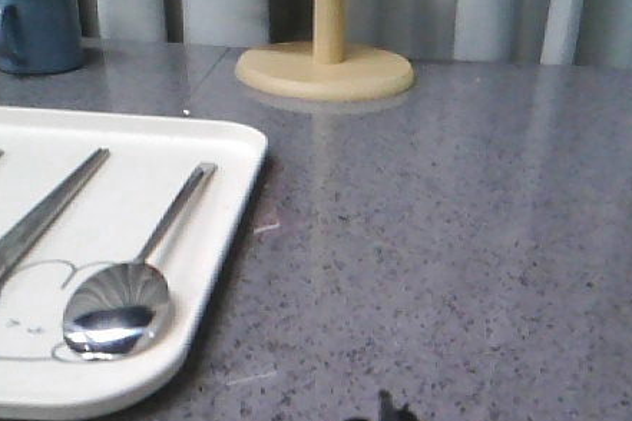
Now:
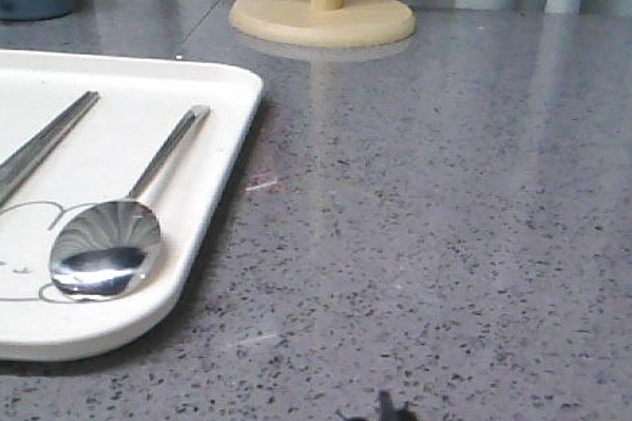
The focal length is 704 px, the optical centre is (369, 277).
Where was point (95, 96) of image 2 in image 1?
[106, 153]
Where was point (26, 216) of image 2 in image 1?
[39, 276]
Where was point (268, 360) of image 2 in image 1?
[271, 418]
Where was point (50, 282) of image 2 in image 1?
[63, 342]
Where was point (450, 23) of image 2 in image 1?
[448, 76]
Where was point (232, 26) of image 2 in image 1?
[238, 79]
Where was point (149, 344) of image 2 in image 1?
[157, 403]
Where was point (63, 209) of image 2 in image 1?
[75, 268]
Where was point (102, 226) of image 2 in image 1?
[113, 286]
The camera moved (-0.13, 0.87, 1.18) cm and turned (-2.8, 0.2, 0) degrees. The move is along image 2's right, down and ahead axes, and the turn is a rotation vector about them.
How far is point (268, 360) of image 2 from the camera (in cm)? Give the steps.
In image 1: (271, 418)
Lens distortion: small
Corrected for the turn = (271, 418) rotated by (2.8, -0.2, 0) degrees = (269, 383)
Shift in y = 383 − 360 = 23 px
Pixels from centre = 383 − 277 = 106 px
Depth = (focal length × move down − pixels from centre × move ahead) ÷ shift = (704 × 0.87 − 106 × 1.18) ÷ 23 = (612.48 − 125.08) ÷ 23 = 487.4 ÷ 23 = 21.2 cm
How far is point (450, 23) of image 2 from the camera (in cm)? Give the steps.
In image 1: (448, 76)
Lens distortion: small
Corrected for the turn = (448, 76) rotated by (2.8, -0.2, 0) degrees = (447, 38)
Shift in y = 38 − 23 = 15 px
Pixels from centre = 38 − 277 = -239 px
Depth = (focal length × move down − pixels from centre × move ahead) ÷ shift = (704 × 0.87 − (-239) × 1.18) ÷ 15 = (612.48 − (-282.02)) ÷ 15 = 894.5 ÷ 15 = 59.6 cm
